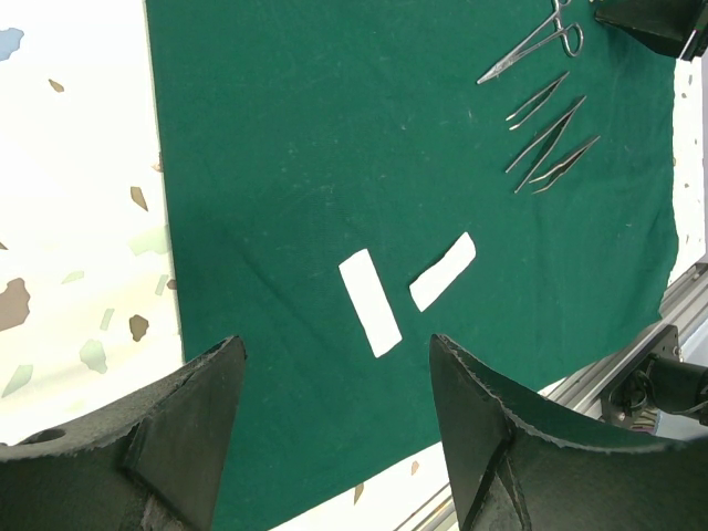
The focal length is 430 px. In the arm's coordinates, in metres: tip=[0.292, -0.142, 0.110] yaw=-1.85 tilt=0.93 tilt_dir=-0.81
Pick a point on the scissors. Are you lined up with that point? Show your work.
Scissors: pixel (561, 32)
Spot straight below the gripper: (239, 302)
Error right in the image ≈ 0.294 m
Error up in the image ≈ 0.215 m
Image right, in the arm's axes = (cos(yaw), sin(yaw)) = (cos(-1.85), sin(-1.85)) = (-0.276, -0.961)
Image up, in the arm's axes = (-sin(yaw), cos(yaw)) = (0.961, -0.276)
Move = error right * image right + error up * image up = 0.294 * (-0.276, -0.961) + 0.215 * (0.961, -0.276) = (0.125, -0.342) m
New position = tip + move = (0.292, -0.142) + (0.125, -0.342) = (0.417, -0.484) m
Length of the move = sqrt(0.125^2 + (-0.342)^2) = 0.364 m
Lined up (within 0.02 m)? 0.364 >= 0.02, so no
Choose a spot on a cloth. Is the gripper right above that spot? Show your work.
Cloth: pixel (330, 129)
Spot straight below the gripper: (239, 302)
Error right in the image ≈ 0.055 m
Error up in the image ≈ 0.097 m
Image right, in the arm's axes = (cos(yaw), sin(yaw)) = (cos(-1.85), sin(-1.85)) = (-0.276, -0.961)
Image up, in the arm's axes = (-sin(yaw), cos(yaw)) = (0.961, -0.276)
Move = error right * image right + error up * image up = 0.055 * (-0.276, -0.961) + 0.097 * (0.961, -0.276) = (0.078, -0.080) m
New position = tip + move = (0.292, -0.142) + (0.078, -0.080) = (0.370, -0.222) m
Length of the move = sqrt(0.078^2 + (-0.080)^2) = 0.112 m
Lined up (within 0.02 m)? 0.112 >= 0.02, so no
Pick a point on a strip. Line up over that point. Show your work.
Strip: pixel (357, 270)
Spot straight below the gripper: (239, 302)
Error right in the image ≈ 0.076 m
Error up in the image ≈ 0.014 m
Image right, in the arm's axes = (cos(yaw), sin(yaw)) = (cos(-1.85), sin(-1.85)) = (-0.276, -0.961)
Image up, in the arm's axes = (-sin(yaw), cos(yaw)) = (0.961, -0.276)
Move = error right * image right + error up * image up = 0.076 * (-0.276, -0.961) + 0.014 * (0.961, -0.276) = (-0.008, -0.077) m
New position = tip + move = (0.292, -0.142) + (-0.008, -0.077) = (0.284, -0.219) m
Length of the move = sqrt((-0.008)^2 + (-0.077)^2) = 0.077 m
Lined up before moving (within 0.02 m)? 0.077 >= 0.02, so no
